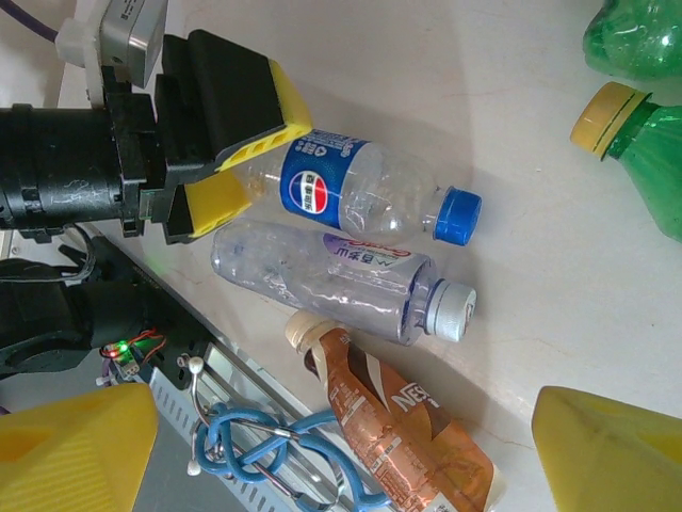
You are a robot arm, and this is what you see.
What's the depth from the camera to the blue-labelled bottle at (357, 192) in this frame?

About 9.3 inches.

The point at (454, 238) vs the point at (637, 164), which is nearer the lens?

The point at (637, 164).

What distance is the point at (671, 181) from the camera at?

About 6.5 inches.

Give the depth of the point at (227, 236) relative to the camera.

About 11.9 inches.

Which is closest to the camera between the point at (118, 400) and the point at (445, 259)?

The point at (118, 400).

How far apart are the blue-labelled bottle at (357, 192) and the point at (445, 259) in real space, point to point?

About 2.9 inches.

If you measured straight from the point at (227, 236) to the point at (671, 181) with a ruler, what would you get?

About 10.0 inches.

